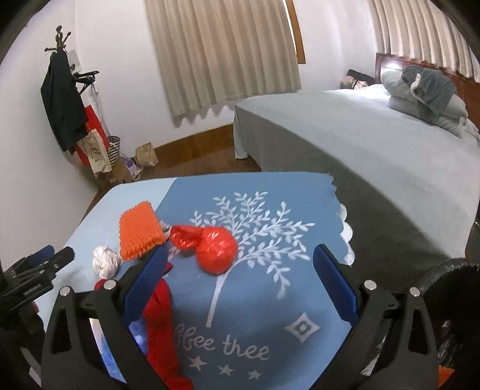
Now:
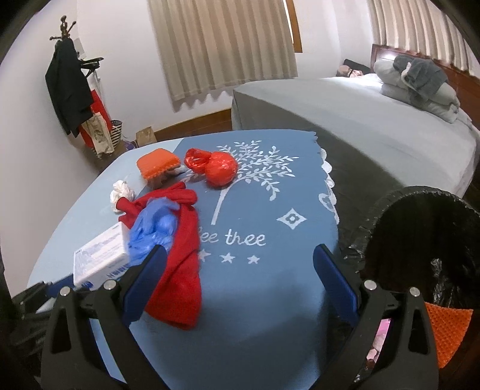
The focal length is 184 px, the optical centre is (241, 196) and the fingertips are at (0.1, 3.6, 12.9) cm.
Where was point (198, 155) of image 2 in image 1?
[186, 232]
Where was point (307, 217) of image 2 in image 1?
[321, 325]
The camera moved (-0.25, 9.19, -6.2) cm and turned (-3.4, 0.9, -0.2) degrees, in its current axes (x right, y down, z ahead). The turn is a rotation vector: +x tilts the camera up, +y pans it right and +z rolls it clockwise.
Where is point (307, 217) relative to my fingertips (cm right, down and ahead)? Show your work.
Same point in image 1: (321, 325)
Lens distortion: too large to triangulate
Estimated depth ~ 20.6 cm
Right of the camera ~ 7.8 cm
Down from the camera ~ 2.4 cm
Offset = (right, down, depth) - fingertips = (7.8, 2.4, 20.6) - (0.1, 3.6, 12.9) = (7.7, -1.2, 7.7) cm
Is that point where the fingertips would close? no
